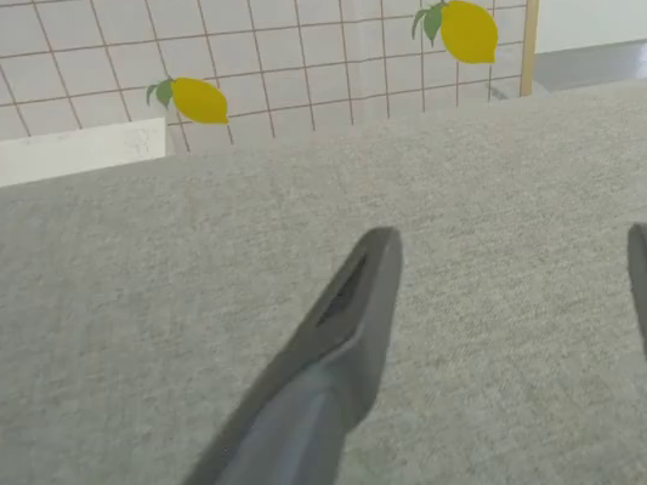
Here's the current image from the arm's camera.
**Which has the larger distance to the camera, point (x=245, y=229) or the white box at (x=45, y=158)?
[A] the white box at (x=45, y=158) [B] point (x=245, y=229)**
A

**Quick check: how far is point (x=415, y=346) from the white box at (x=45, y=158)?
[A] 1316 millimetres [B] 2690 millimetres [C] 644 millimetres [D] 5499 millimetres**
C

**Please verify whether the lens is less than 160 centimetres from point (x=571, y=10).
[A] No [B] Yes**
B

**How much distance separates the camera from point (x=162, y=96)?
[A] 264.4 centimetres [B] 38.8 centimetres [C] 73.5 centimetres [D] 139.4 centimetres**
C

